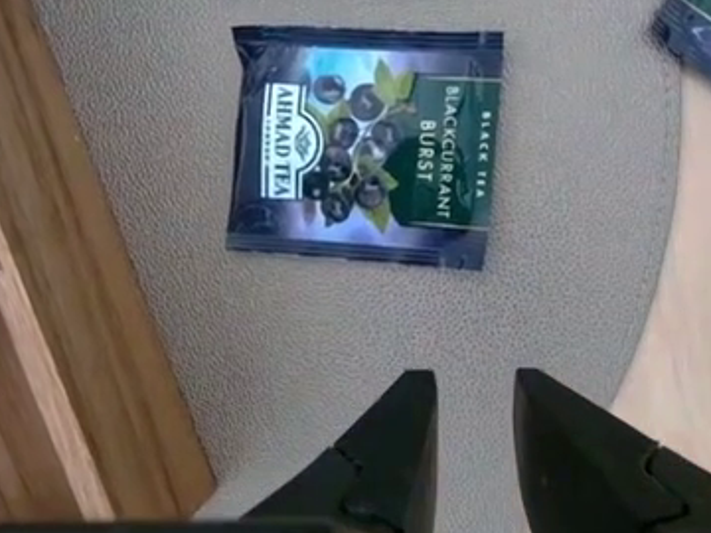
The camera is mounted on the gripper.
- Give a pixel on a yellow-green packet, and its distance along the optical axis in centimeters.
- No yellow-green packet visible.
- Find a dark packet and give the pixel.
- (368, 149)
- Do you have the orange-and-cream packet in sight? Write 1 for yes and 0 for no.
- 0
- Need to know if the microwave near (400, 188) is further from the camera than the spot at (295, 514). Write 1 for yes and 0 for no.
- No microwave in this image.
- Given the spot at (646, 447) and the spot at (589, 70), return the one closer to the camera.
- The spot at (646, 447).
